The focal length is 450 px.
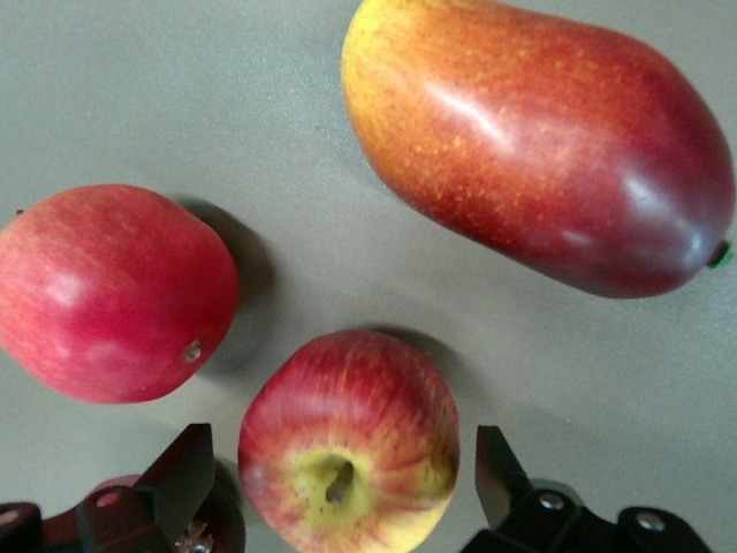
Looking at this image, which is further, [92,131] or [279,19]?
[92,131]

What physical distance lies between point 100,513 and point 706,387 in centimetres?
19.2

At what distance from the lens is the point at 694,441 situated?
16.4cm

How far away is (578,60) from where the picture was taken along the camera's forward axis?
105 millimetres

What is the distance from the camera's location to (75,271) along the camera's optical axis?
0.13m

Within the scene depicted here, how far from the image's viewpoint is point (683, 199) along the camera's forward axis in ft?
0.35

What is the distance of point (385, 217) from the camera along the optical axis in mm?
173

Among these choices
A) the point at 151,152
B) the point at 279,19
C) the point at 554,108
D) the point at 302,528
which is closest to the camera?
the point at 554,108

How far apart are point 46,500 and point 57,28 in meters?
0.24

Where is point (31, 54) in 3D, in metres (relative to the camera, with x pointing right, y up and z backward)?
(-0.147, 0.098, -0.192)

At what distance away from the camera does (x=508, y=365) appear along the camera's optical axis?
0.17 m

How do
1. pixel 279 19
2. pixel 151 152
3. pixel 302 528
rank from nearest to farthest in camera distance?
pixel 302 528 < pixel 279 19 < pixel 151 152

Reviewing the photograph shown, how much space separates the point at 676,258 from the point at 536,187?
4.1 cm

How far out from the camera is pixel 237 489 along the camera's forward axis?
8.37 inches

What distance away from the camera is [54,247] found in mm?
129

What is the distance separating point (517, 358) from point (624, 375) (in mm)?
39

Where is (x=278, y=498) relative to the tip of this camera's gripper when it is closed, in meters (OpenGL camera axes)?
(-0.018, -0.002, 0.032)

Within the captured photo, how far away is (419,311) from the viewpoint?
0.18 meters

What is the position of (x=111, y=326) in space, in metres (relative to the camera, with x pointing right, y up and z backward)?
(-0.076, -0.013, -0.129)

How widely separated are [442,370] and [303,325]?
0.199ft

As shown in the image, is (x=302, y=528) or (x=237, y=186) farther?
(x=237, y=186)

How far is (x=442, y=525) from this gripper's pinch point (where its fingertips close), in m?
0.07

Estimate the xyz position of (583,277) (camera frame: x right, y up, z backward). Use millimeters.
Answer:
(58, 1, -123)

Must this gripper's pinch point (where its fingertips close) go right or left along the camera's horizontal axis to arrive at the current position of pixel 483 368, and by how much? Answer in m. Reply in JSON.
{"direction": "right", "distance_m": 0.054}

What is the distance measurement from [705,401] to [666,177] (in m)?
0.10

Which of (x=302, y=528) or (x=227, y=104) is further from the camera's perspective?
(x=227, y=104)

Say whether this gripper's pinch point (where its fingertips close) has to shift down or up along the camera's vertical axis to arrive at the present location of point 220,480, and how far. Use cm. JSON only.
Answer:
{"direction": "down", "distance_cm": 3.3}
